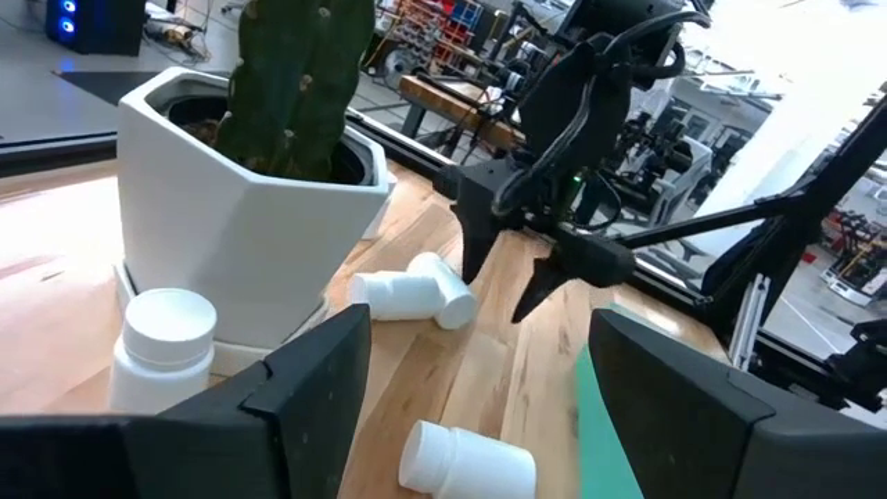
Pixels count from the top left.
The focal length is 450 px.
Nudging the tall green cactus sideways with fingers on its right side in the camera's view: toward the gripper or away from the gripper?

away from the gripper

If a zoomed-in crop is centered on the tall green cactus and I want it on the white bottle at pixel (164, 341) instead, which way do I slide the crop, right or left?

left

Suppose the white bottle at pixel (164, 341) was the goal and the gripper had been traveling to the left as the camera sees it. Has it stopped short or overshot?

stopped short

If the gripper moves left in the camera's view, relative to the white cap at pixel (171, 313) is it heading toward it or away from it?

toward it

